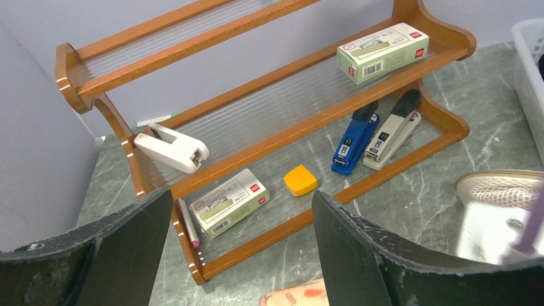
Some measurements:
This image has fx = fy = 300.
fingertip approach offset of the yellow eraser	18.9 cm
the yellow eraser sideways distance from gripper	right 8.1 cm
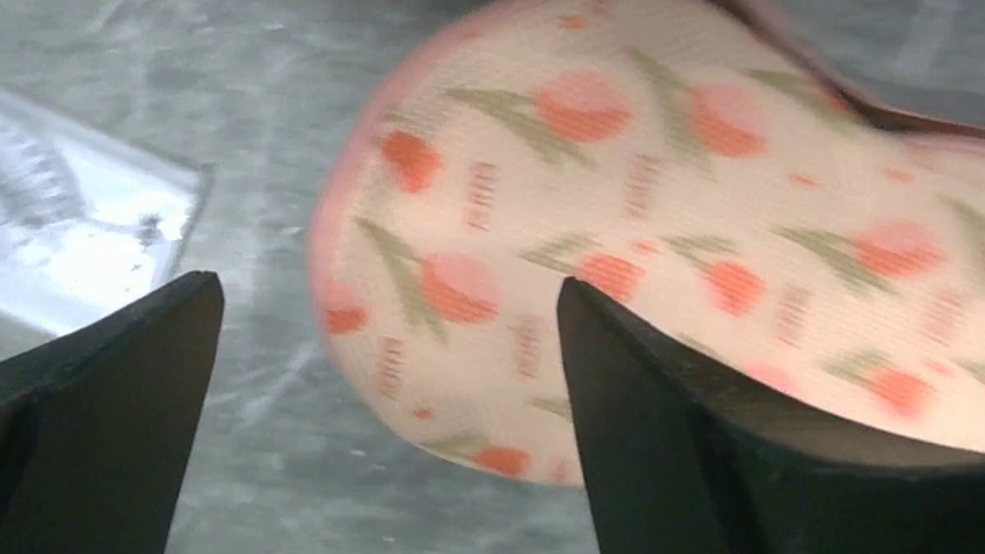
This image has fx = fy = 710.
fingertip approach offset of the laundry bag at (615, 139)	7.4 cm
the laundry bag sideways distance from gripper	right 6.7 cm
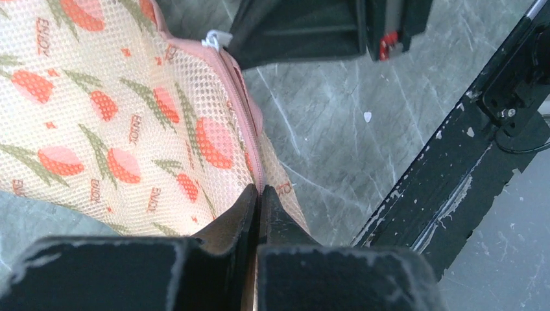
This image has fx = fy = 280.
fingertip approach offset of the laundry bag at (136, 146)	5.1 cm
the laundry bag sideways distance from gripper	left 9.3 cm
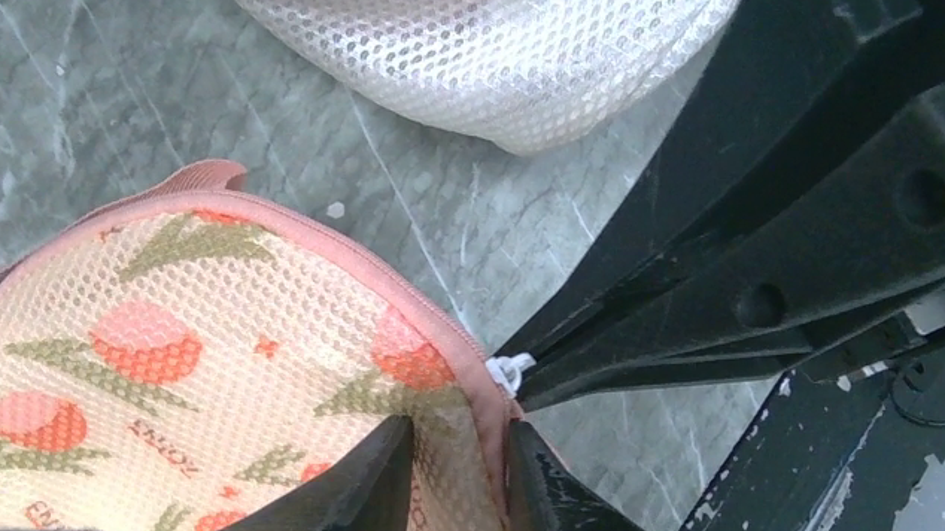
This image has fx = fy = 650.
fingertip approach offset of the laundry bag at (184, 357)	1.4 cm
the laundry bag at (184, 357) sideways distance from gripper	left 6.6 cm
